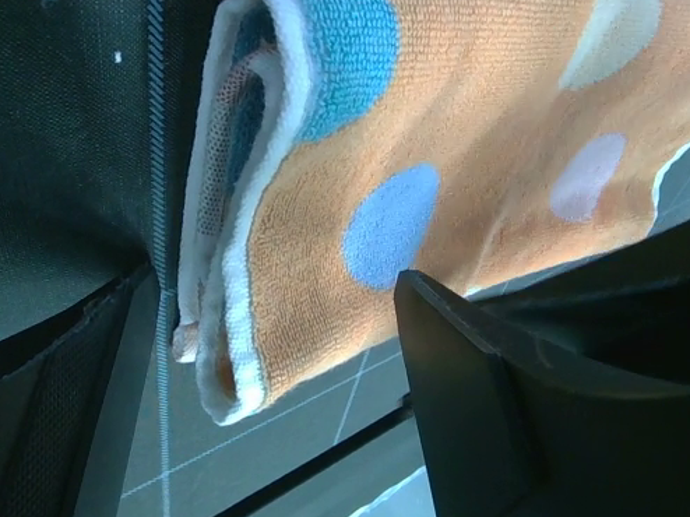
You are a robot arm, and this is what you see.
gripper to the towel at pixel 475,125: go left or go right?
Right
